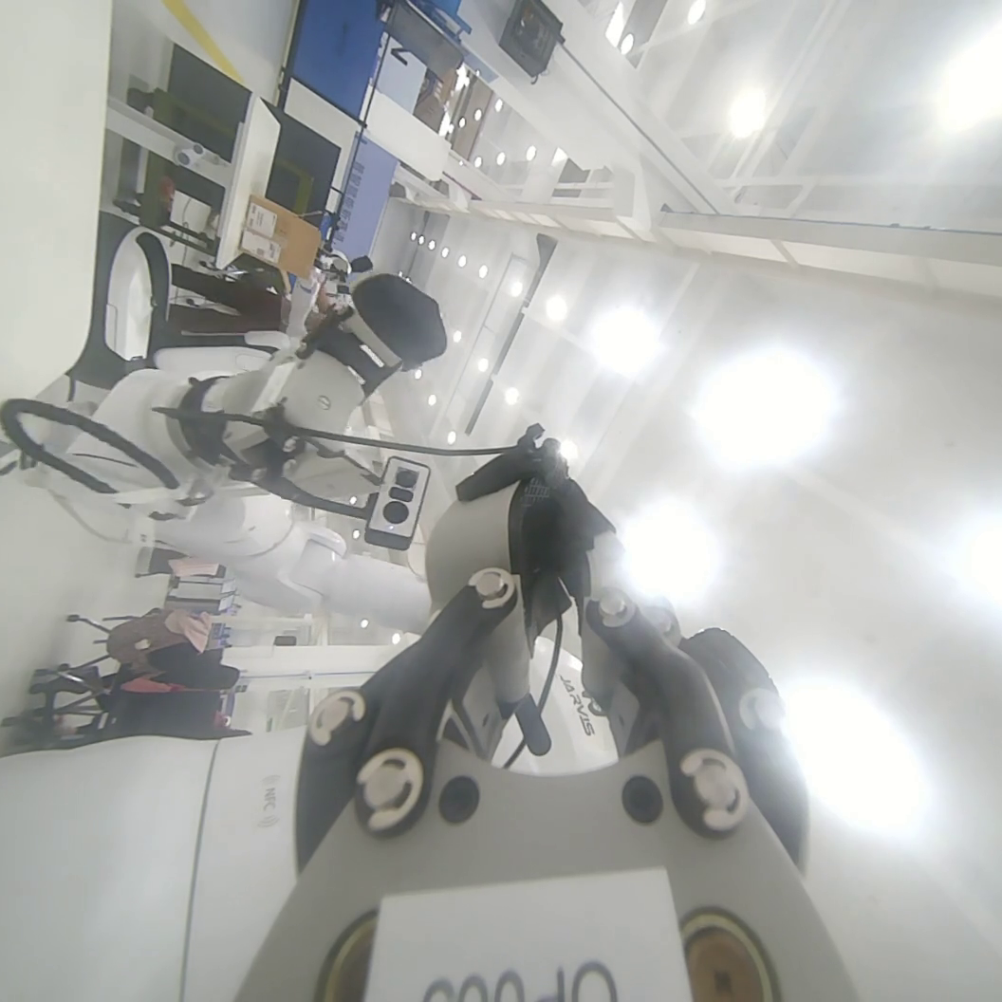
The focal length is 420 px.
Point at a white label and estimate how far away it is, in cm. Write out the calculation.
Position in the image: (603, 937)
Edge pixels: (377, 935), (679, 935)
Apparent span = 679 - 377 = 302 px
Real span ~ 3.6 cm
Depth = focal length * real span / apparent span = 420 * 3.6 / 302 = 5.0 cm
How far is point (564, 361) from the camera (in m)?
5.273
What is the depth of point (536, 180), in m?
5.696
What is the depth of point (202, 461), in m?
0.274
